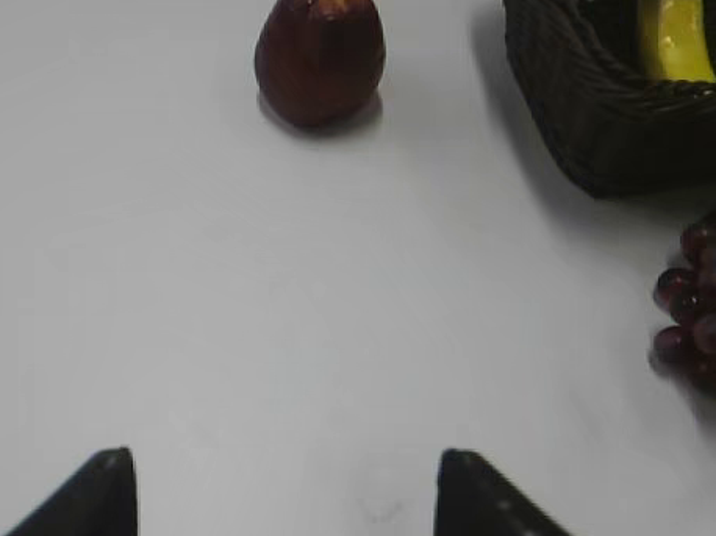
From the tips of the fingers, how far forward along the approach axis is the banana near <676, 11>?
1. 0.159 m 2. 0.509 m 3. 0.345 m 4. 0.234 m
3
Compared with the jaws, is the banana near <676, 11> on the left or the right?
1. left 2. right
2
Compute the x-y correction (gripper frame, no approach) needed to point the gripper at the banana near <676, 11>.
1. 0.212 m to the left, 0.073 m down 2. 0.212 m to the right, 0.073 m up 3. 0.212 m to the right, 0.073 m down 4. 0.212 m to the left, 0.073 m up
2
